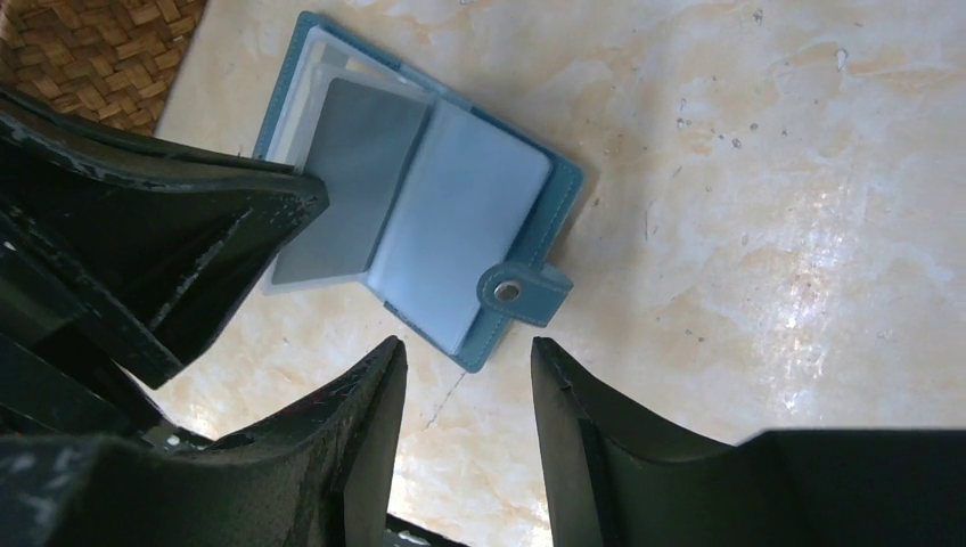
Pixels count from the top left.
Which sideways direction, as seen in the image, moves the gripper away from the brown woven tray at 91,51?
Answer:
right
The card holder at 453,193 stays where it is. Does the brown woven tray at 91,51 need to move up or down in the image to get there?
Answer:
down
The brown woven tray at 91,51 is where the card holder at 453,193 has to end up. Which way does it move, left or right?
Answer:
left
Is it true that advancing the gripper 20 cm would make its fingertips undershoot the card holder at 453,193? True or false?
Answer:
False.
